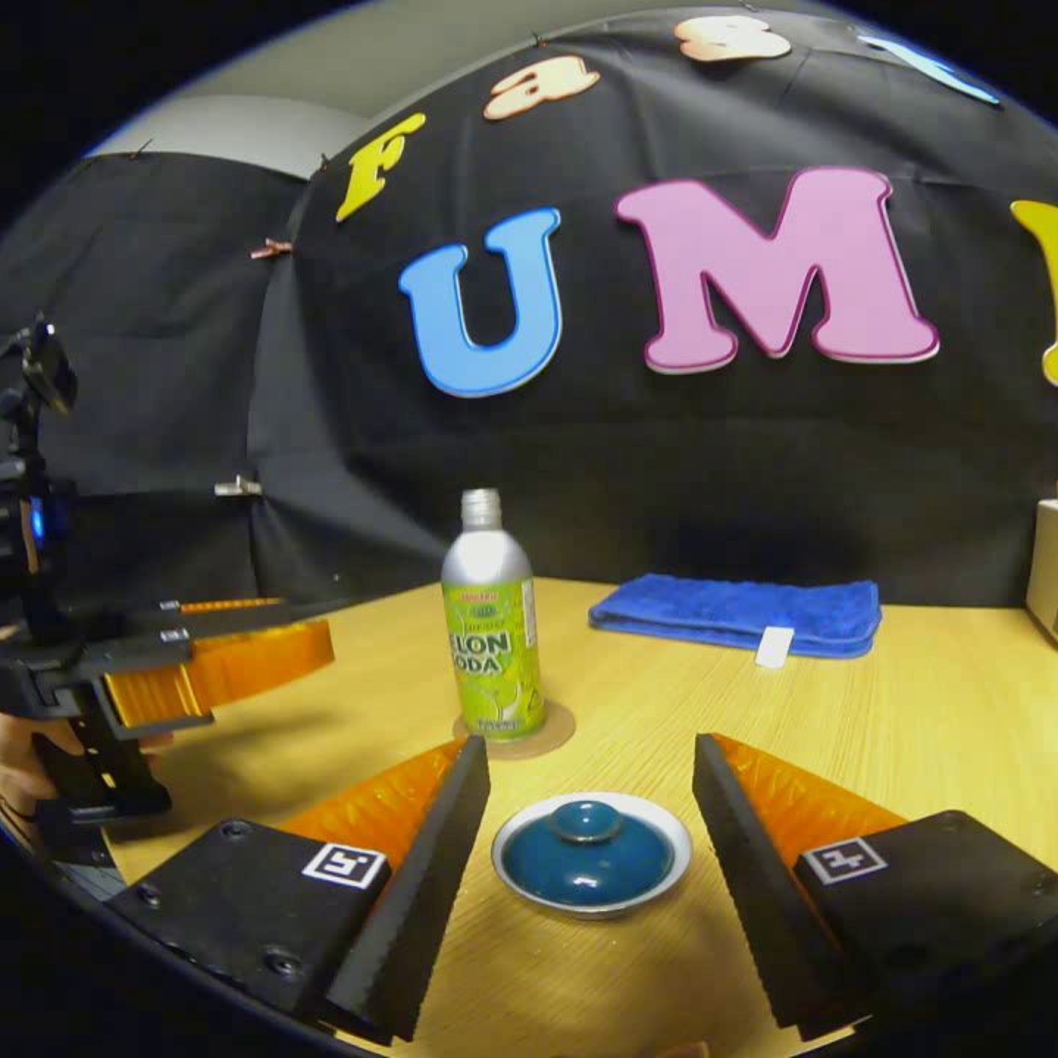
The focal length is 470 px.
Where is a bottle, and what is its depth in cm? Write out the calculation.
Location: (484, 567)
Edge pixels: (446, 618), (534, 610)
Size in pixels = √((534 - 446)² + (618 - 610)²) = 88 px
Actual size ≈ 6.1 cm
Distance = focal length · actual size / size in pixels = 470 · 6.1 / 88 = 32.6 cm
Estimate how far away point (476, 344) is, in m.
0.696
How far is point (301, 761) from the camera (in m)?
0.280
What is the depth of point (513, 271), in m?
0.623
